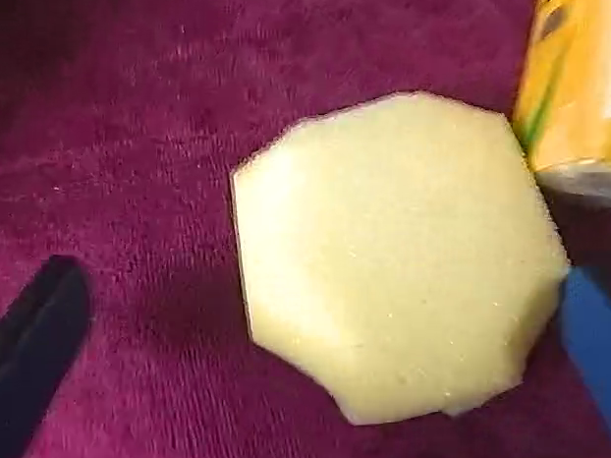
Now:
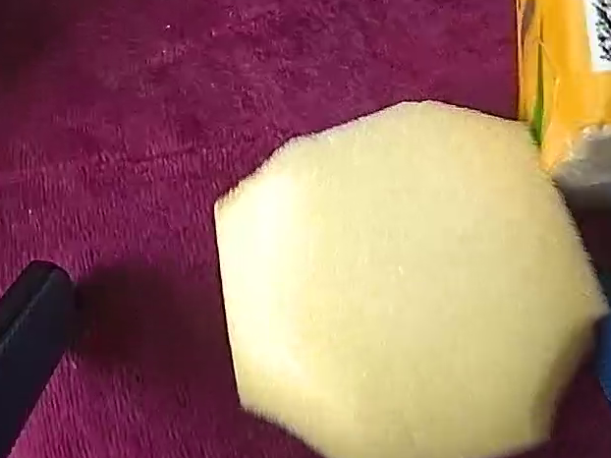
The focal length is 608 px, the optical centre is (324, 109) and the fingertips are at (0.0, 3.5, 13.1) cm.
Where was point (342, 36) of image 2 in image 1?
[338, 38]
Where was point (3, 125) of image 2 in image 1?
[30, 115]
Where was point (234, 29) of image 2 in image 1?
[241, 32]
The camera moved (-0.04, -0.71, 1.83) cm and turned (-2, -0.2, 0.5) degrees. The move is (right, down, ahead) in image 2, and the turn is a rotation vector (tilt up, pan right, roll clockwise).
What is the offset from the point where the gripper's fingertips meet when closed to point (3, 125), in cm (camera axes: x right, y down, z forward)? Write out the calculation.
In image 1: (30, 115)
Lens distortion: too large to triangulate
Depth by eye ≈ 13.3 cm
Right of the camera ≈ -7.8 cm
Down from the camera ≈ 0.4 cm
Offset = (right, down, depth) − fingertips = (-7.8, 0.4, 13.3) − (0.0, 3.5, 13.1) = (-7.8, -3.1, 0.2) cm
Is that point where the fingertips would close? no
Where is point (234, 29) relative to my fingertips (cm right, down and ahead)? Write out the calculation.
In image 1: (241, 32)
Lens distortion: small
Without the rotation = (241, 32) rotated by (2, 0.2, -0.5) degrees = (242, 11)
Disparity in y = 11 − 29 = -18 px
Pixels from centre = 11 − 109 = -98 px
Depth = (focal length × move down − pixels from centre × move ahead) / disparity = (608 × (-0.71) − (-98) × 1.83) / (-18) = (-431.68 − (-179.34)) / (-18) = -252.34 / (-18) = 14.0 cm
Right of the camera = (x − centre x) × depth / focal length = (234 − 324) × 14.0 / 608 = -2.1 cm
Down from the camera = (y − centre y) × depth / focal length = (29 − 109) × 14.0 / 608 = -1.8 cm
Offset = (right, down, depth) − fingertips = (-2.1, -1.8, 14.0) − (0.0, 3.5, 13.1) = (-2.1, -5.3, 0.9) cm
Is that point where the fingertips would close? no
